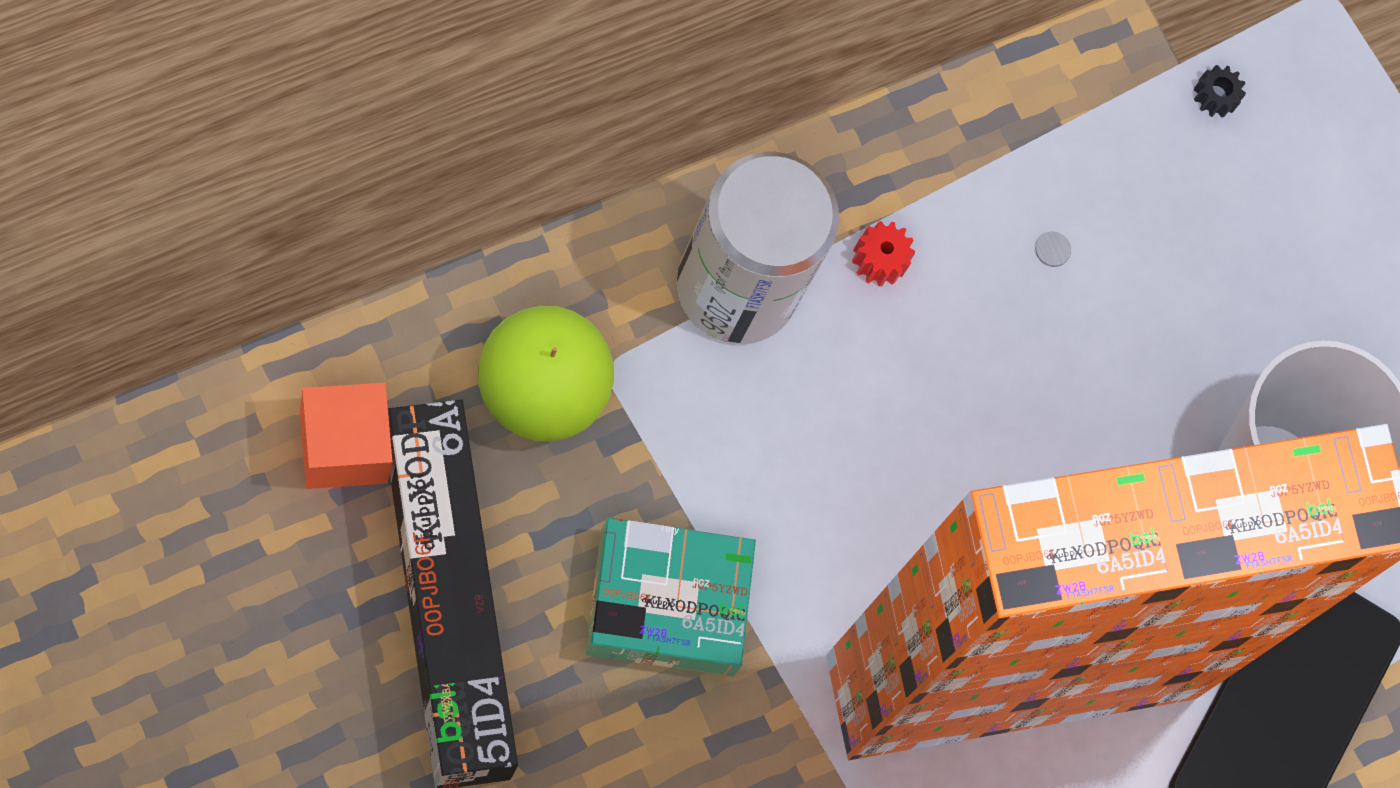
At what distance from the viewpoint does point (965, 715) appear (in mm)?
1647

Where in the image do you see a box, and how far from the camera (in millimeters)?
(670, 597), 1700 millimeters

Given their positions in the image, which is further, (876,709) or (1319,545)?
(876,709)

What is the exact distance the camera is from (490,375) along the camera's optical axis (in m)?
1.698

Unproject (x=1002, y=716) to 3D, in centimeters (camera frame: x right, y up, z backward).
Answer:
(15.1, -16.1, -167.5)

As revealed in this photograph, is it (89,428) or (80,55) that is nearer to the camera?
(89,428)

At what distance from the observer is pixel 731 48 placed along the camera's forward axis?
2649mm

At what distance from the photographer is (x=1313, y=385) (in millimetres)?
1750

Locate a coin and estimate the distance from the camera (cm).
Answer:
(1053, 249), 181.3 cm

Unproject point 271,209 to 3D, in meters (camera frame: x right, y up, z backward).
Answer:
(-0.327, 0.141, -2.554)

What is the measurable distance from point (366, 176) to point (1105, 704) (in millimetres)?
1035

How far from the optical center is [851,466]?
1763 millimetres

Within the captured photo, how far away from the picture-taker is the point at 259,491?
5.620 feet

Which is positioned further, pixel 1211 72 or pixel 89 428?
pixel 1211 72

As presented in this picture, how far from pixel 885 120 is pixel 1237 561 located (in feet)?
1.555

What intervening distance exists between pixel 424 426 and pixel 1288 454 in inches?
18.32

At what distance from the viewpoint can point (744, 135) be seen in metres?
2.629

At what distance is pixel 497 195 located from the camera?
2.585 meters

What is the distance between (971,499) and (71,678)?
1.670ft
